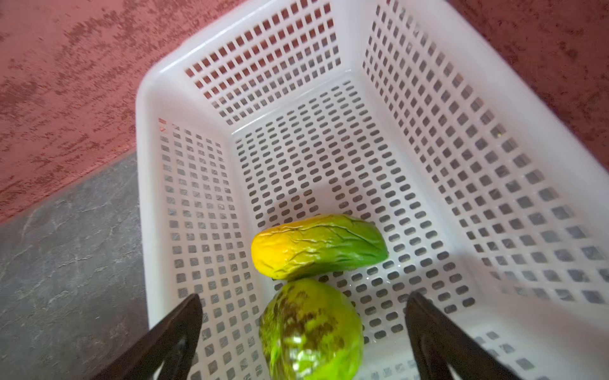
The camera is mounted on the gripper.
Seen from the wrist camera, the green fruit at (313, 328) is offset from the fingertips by 0.007 m to the right.
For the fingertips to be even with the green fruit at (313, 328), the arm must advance 0.023 m.
